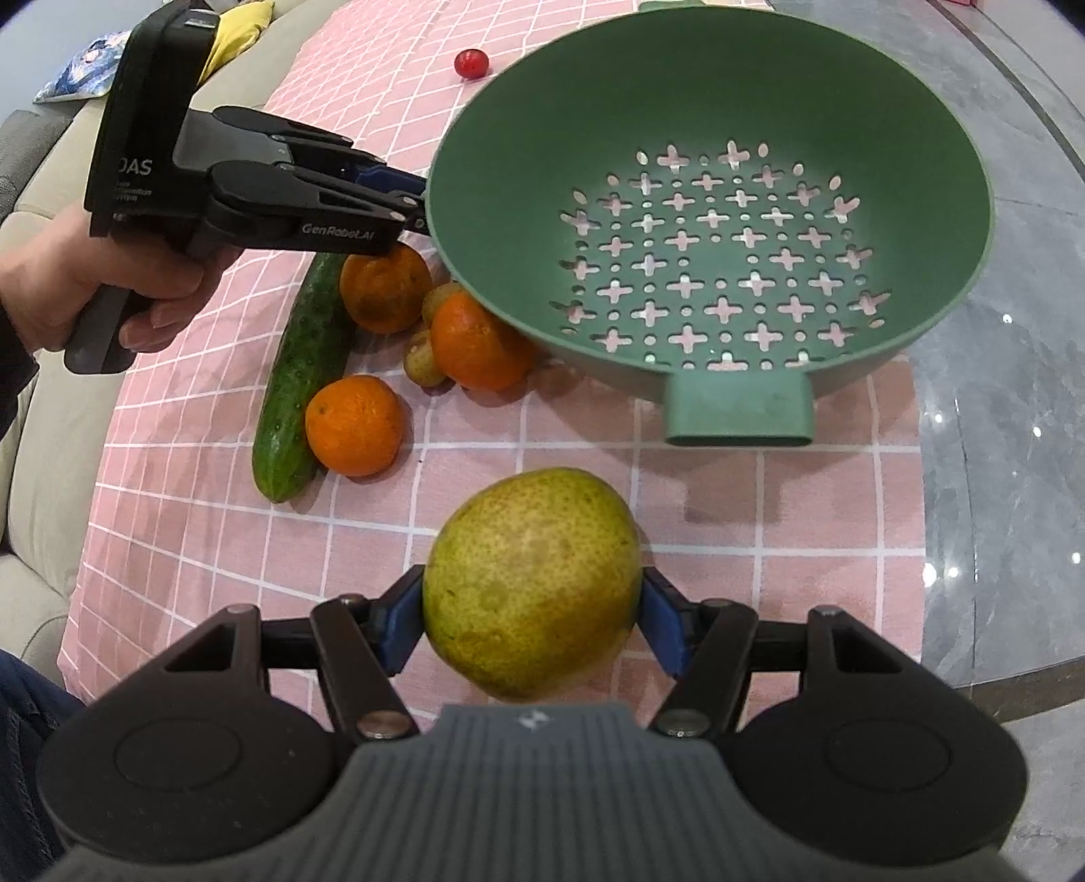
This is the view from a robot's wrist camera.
What's the minimum gripper opening that fits around the speckled yellow-green pear? The speckled yellow-green pear: about 5.7 centimetres.
Estimate the distance that separates the speckled yellow-green pear @ x=532, y=584 and the dark green cucumber @ x=298, y=380. That's roughly 17.9 centimetres.
